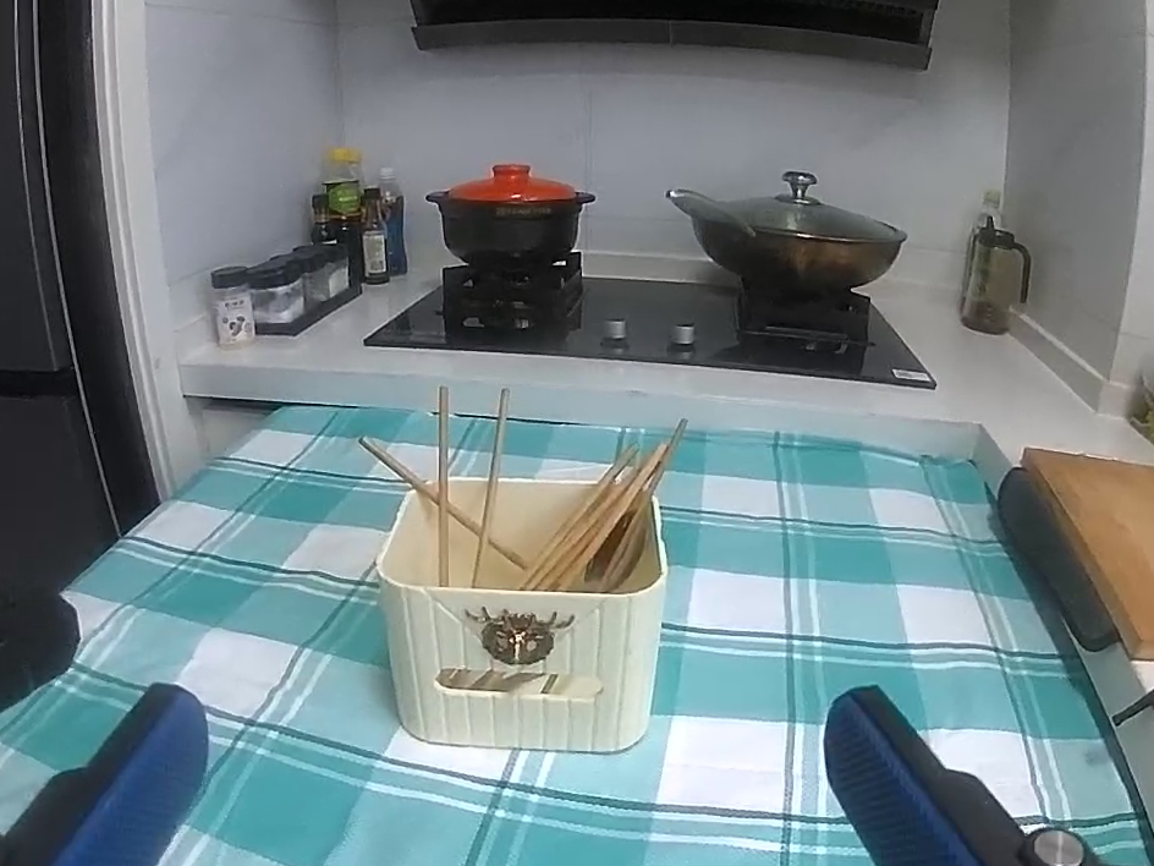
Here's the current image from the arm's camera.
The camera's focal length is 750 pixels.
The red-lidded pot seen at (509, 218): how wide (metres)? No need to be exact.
0.21 m
